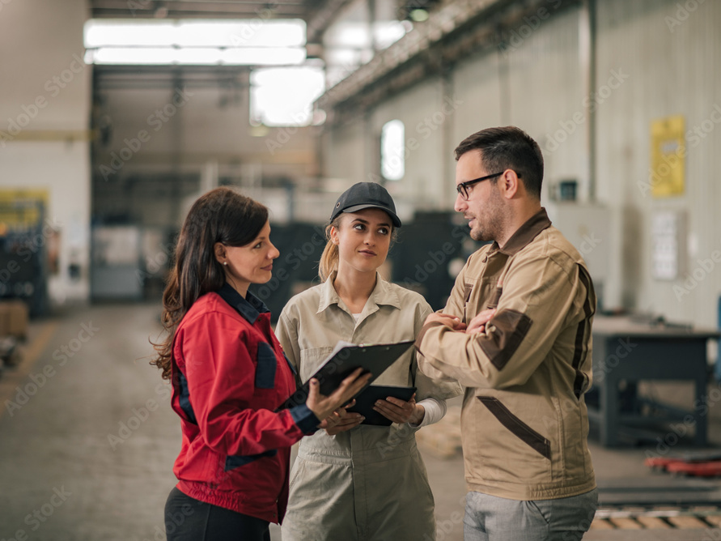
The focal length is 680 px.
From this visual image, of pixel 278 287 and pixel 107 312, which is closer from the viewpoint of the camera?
pixel 278 287

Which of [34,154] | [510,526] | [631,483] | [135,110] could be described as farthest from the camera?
[135,110]

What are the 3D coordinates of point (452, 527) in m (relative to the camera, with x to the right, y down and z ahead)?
(0.56, 1.56, 4.13)

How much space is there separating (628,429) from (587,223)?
430cm

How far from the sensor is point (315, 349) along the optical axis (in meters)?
2.14

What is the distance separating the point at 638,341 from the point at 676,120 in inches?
180

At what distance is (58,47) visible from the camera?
62.8 ft

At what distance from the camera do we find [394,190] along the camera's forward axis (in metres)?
18.9

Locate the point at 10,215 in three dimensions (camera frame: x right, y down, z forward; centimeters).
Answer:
(-958, -150, 1867)

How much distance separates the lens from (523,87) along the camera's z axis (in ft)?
41.3

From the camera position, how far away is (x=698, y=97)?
858 centimetres

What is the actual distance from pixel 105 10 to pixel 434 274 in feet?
49.6

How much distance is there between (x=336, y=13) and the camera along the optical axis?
2122cm

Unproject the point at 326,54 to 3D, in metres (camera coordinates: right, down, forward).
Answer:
(-1.12, -7.11, 22.48)

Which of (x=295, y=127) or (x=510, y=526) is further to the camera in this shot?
(x=295, y=127)

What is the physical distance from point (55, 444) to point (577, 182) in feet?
25.4

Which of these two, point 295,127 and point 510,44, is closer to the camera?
point 510,44

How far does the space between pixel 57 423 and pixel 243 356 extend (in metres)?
5.90

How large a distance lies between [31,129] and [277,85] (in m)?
7.66

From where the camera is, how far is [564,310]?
64.6 inches

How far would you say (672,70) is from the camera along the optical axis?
8992mm

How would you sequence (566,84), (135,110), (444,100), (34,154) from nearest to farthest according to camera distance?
(566,84)
(444,100)
(34,154)
(135,110)

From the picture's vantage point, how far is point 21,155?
19.2 m
